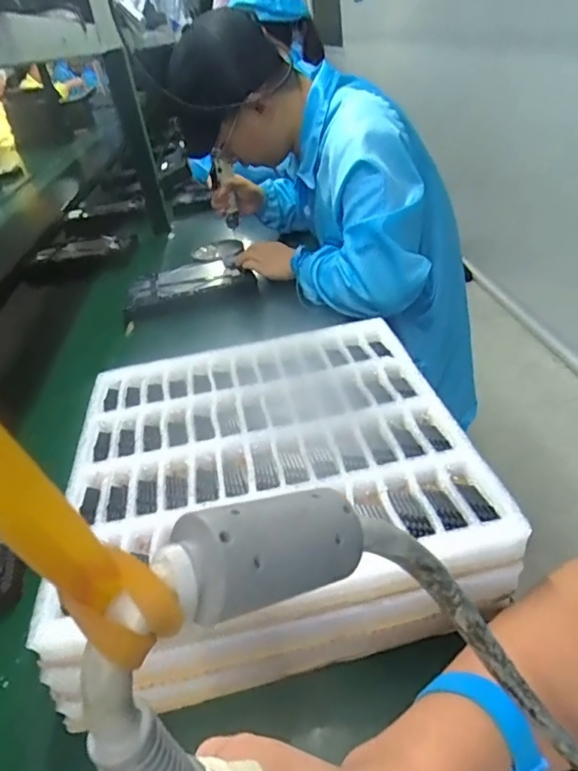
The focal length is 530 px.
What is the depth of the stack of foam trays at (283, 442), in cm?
49.9
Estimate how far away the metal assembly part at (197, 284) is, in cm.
98.5
